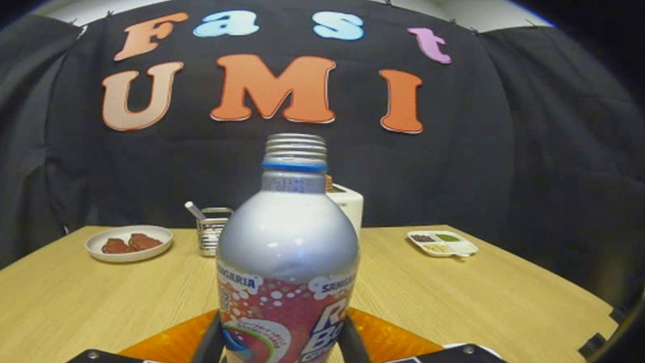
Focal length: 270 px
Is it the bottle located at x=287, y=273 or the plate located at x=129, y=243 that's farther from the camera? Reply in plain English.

In terms of distance to the camera, between the bottle located at x=287, y=273 and the plate located at x=129, y=243 the larger belongs to the plate.

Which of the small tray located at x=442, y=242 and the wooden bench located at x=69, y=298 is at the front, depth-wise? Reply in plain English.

Looking at the small tray located at x=442, y=242 and the wooden bench located at x=69, y=298, the camera sits closer to the wooden bench.

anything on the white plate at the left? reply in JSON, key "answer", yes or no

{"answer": "yes"}

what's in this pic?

A gripper's view of a silver Sangaria bottle at a wooden table, with dishes behind it and colourful letters on a black curtain.

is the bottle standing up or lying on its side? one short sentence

The bottle is standing up.

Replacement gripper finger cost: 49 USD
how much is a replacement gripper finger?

49 USD

